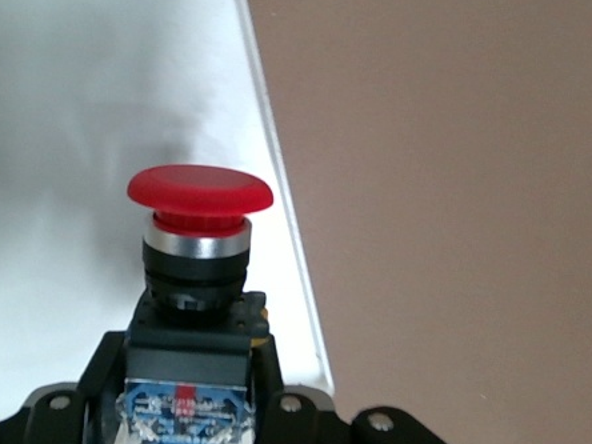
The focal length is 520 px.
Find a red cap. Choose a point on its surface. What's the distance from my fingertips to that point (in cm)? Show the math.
Where the fingertips would meet: pixel (192, 364), depth ≈ 16.4 cm
Red cap: pixel (198, 200), depth ≈ 13.5 cm
Forward = object depth − fingertip depth = 13.5 − 16.4 = -2.9 cm
Right of the fingertips ≈ 0.4 cm
Down from the fingertips ≈ -5.4 cm
Straight-line distance = √(forward² + right² + down²) = √((-2.9)² + 0.4² + (-5.4)²) = 6.1 cm
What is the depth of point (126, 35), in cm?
22.2
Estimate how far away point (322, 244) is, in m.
0.356
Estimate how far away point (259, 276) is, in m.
0.246
